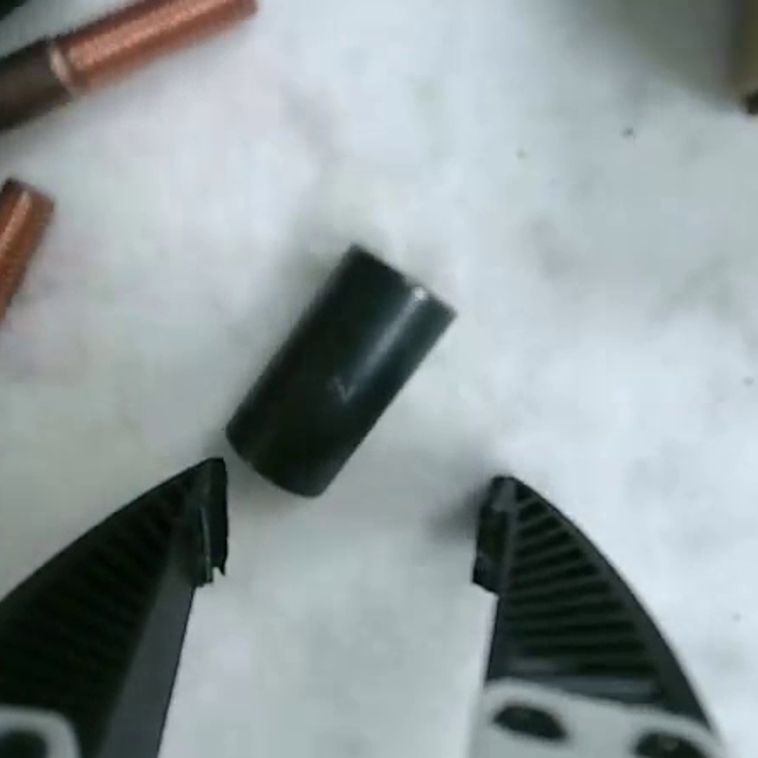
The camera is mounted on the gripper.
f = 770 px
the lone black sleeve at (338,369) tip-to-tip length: 0.038 m.
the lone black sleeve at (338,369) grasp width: 0.019 m.
